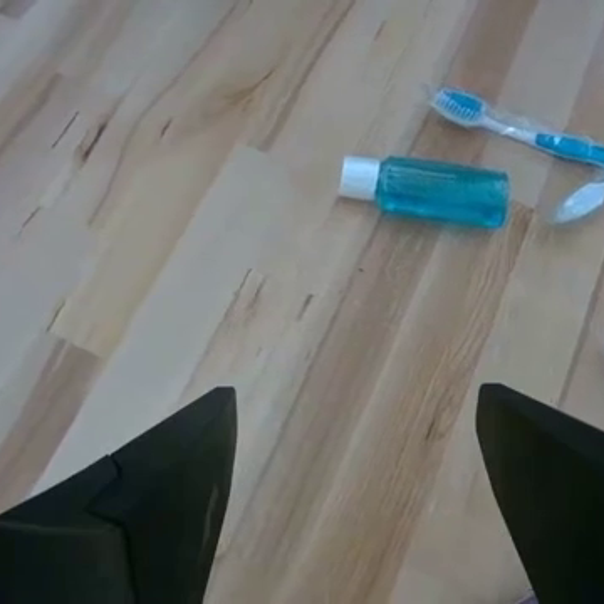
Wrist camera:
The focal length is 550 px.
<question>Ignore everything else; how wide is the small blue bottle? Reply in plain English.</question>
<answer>For the small blue bottle, the width is 3cm.</answer>
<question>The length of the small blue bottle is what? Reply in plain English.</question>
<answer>The real-world length of the small blue bottle comes to approximately 9cm.</answer>
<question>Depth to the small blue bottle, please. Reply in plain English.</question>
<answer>In this image, the depth of the small blue bottle is roughly 29cm.</answer>
